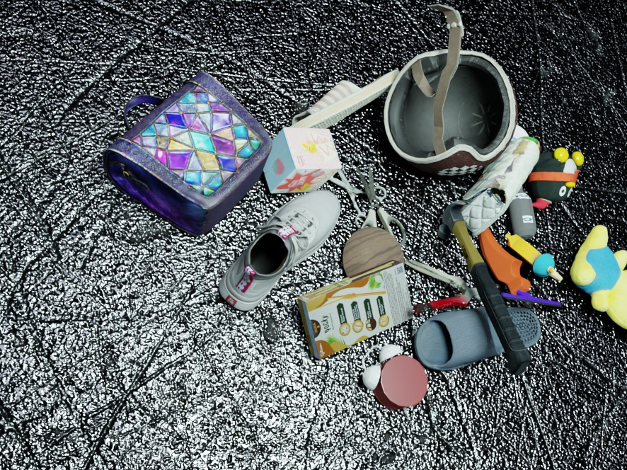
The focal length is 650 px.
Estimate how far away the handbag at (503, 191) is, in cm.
120.8
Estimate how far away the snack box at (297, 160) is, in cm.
110.0
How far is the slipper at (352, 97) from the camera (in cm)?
117.3
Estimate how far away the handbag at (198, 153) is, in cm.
102.5
